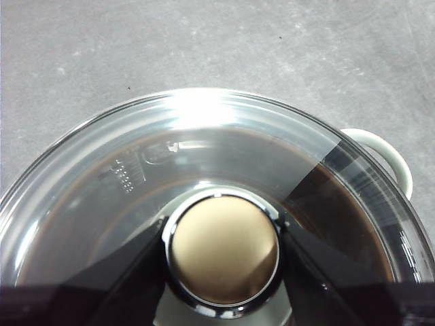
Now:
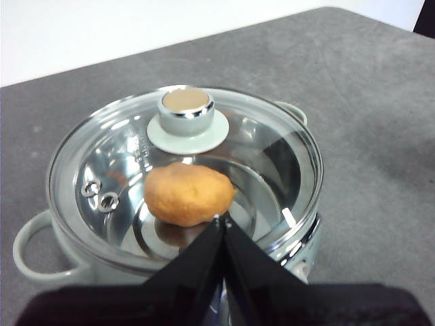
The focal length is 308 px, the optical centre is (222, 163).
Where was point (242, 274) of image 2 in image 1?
on the gripper
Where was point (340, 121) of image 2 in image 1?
[416, 113]
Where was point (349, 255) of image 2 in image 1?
out of view
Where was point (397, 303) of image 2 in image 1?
on the gripper
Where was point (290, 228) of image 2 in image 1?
out of view
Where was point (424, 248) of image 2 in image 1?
out of view
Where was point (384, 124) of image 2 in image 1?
out of view
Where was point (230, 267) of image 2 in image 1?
on the gripper
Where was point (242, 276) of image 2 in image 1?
on the gripper
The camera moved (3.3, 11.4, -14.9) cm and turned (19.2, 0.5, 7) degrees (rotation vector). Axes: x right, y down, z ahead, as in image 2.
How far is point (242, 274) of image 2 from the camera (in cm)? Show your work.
In image 1: it moves with the camera, so can't triangulate
Depth by eye ≈ 8.4 cm
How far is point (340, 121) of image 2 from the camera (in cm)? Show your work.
In image 1: (416, 113)
Lens distortion: small
With the camera's turn undone = (416, 113) rotated by (-19.2, -0.5, -7) degrees = (409, 194)
Disparity in y = 194 − 121 = 73 px
Pixels from centre = 194 − 163 = 31 px
Depth = (focal length × move down − pixels from centre × move ahead) ÷ disparity = (308 × 11.4 − 31 × (-14.9)) ÷ 73 = (3511.2 − (-461.9)) ÷ 73 = 3973.1 ÷ 73 = 54.4 cm
